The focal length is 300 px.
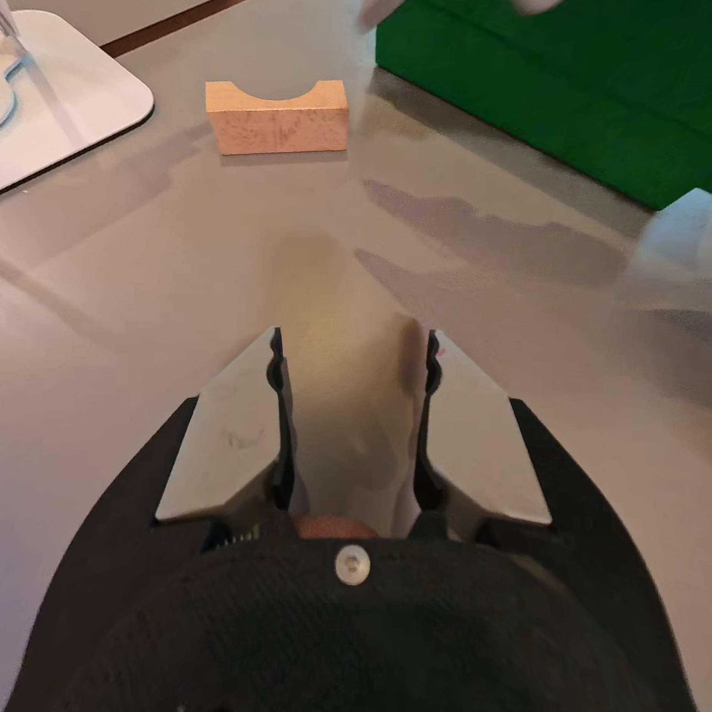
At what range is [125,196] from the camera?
0.639ft

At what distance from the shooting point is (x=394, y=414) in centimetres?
16.0

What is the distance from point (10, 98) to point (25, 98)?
11 millimetres

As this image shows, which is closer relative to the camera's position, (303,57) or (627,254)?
(627,254)

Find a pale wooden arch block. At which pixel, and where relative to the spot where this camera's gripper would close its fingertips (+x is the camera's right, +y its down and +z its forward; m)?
[277,119], offset (-0.051, -0.142, 0.045)

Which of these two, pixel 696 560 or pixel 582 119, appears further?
pixel 582 119

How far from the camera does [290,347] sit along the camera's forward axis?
169mm

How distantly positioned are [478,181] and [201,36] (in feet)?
0.89

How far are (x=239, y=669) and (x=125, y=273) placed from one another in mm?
203

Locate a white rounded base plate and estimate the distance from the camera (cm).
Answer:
(69, 96), 21.6 cm

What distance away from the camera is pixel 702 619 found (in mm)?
138

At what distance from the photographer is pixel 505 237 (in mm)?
209

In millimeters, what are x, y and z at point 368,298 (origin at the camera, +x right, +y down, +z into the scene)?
(8, -35, 184)

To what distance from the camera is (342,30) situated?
27.9 centimetres

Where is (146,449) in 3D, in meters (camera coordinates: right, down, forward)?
(-0.052, 0.023, 0.074)

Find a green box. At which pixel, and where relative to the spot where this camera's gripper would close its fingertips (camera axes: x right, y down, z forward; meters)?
[559,96], offset (0.142, -0.166, 0.055)

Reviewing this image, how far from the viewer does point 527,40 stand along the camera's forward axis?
0.20 metres

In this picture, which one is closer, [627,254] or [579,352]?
[579,352]

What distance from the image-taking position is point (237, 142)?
206mm

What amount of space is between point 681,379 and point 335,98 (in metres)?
0.28
